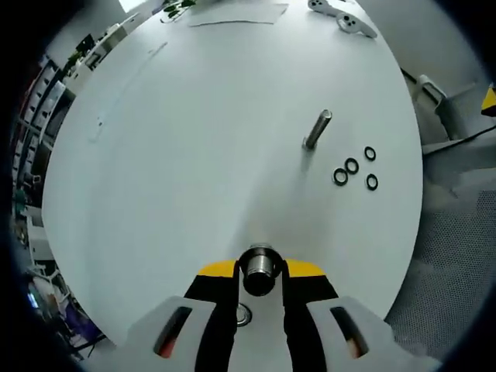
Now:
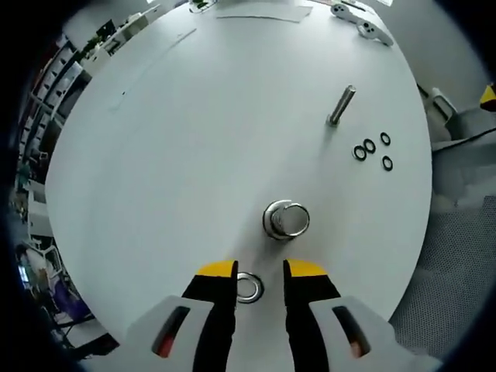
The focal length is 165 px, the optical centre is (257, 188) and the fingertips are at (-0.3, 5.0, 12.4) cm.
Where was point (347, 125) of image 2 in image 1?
[326, 146]
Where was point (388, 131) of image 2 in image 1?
[373, 144]
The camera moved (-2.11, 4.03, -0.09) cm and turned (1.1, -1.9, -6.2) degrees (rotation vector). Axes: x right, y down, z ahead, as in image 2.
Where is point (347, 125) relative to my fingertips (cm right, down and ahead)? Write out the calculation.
Same point in image 1: (326, 146)
Lens distortion: too large to triangulate
Depth ~ 16.6 cm
Right of the camera ~ 10.8 cm
Down from the camera ~ -7.6 cm
From the fingertips = (right, down, depth) - fingertips = (10.8, -7.6, 16.6) - (-0.3, 5.0, 12.4) = (11.1, -12.6, 4.2) cm
Would the fingertips close on that exact spot? no
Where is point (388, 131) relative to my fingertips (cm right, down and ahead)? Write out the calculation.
Same point in image 1: (373, 144)
Lens distortion: too large to triangulate
Depth ~ 16.3 cm
Right of the camera ~ 18.1 cm
Down from the camera ~ -7.9 cm
From the fingertips = (right, down, depth) - fingertips = (18.1, -7.9, 16.3) - (-0.3, 5.0, 12.4) = (18.4, -12.9, 3.9) cm
Would the fingertips close on that exact spot? no
